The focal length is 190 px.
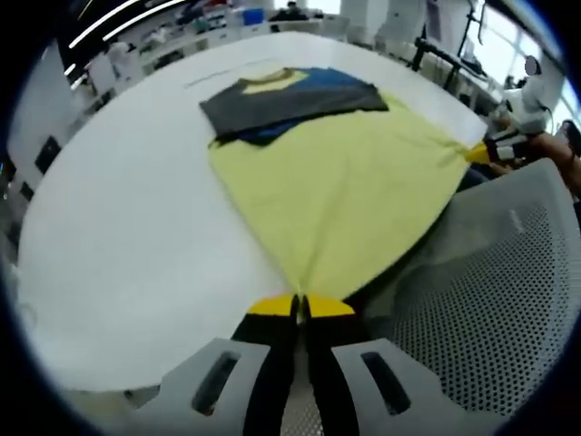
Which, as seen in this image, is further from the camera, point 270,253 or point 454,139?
point 454,139

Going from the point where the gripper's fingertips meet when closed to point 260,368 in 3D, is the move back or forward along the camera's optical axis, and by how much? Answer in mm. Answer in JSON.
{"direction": "back", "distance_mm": 76}

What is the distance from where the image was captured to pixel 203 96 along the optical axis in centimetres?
31.8

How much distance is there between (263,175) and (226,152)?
0.07m

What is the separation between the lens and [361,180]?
0.19 meters

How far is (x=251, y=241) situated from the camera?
6.61 inches

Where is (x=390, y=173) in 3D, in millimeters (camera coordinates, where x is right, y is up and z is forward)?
(105, 45, 198)

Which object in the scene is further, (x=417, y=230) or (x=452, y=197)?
(x=452, y=197)

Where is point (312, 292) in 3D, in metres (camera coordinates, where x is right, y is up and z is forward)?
(0.011, -0.056, 0.130)

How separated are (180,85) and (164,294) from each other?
54.1cm

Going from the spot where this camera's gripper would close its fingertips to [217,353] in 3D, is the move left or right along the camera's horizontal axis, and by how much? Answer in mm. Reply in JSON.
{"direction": "left", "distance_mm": 27}

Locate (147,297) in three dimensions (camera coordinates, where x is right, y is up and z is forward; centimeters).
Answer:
(-15.0, -8.4, 13.5)

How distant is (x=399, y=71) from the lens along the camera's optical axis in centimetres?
44.1

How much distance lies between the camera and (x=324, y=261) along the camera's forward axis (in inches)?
5.72

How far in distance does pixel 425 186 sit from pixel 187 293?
275mm

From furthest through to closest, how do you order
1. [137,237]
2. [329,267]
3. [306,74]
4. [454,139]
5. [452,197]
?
[306,74] > [454,139] > [452,197] > [137,237] > [329,267]

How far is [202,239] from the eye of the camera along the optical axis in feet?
0.55

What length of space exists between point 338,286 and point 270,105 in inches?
10.73

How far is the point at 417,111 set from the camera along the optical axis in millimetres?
295

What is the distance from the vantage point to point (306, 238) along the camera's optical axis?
0.15 meters

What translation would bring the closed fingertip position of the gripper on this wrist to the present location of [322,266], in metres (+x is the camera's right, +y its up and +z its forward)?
(0.021, 0.010, 0.018)

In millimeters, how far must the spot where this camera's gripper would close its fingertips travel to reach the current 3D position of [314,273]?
21

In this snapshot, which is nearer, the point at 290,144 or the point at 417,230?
the point at 417,230

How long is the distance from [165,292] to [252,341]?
5.21 inches

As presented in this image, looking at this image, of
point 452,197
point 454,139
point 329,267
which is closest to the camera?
point 329,267

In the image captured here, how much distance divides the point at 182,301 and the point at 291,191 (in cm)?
14.6

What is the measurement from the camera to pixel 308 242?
0.502 feet
